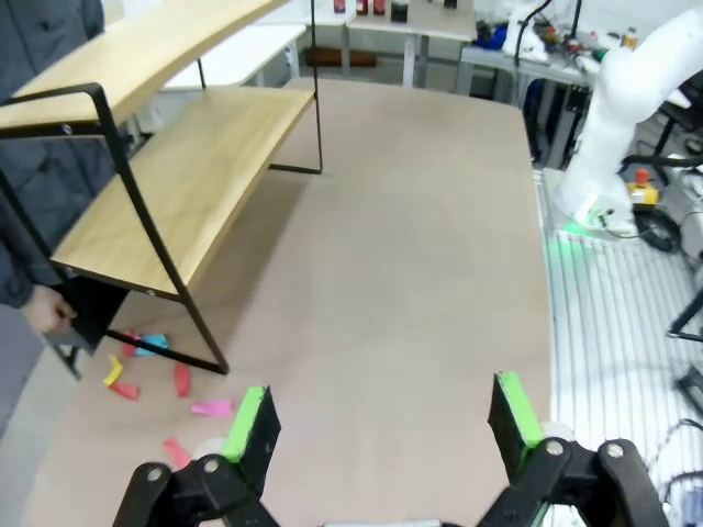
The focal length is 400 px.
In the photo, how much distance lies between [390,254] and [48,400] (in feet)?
5.138

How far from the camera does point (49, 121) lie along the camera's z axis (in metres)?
0.203

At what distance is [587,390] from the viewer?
1.877 feet

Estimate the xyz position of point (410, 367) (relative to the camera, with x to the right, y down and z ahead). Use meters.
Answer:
(0.066, 0.114, 0.463)

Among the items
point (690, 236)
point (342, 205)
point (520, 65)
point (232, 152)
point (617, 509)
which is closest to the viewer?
point (617, 509)

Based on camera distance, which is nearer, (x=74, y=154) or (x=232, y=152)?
(x=232, y=152)

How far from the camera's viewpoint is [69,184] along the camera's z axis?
1.753 ft

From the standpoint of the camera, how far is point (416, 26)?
162.4 cm

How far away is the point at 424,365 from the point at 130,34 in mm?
503

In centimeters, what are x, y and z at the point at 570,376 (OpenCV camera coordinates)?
(36.4, 17.7, 59.2)

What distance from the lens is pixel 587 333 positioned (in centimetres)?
64.5

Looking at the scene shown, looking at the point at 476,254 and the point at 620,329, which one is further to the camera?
the point at 620,329

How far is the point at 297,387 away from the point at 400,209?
0.335m

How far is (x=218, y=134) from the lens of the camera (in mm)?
498

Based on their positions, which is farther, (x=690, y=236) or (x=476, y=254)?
(x=690, y=236)

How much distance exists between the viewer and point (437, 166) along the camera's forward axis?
71.7 centimetres

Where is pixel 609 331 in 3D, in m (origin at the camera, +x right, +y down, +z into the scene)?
(0.480, 0.113, 0.644)

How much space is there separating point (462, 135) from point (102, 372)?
2.576 ft

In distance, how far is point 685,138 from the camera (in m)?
2.626

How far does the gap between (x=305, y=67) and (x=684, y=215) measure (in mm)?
3170

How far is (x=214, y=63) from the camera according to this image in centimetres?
110.0

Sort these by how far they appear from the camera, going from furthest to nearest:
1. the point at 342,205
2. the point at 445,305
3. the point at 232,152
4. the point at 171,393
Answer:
the point at 342,205, the point at 445,305, the point at 232,152, the point at 171,393

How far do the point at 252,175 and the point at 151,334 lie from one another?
0.255 meters
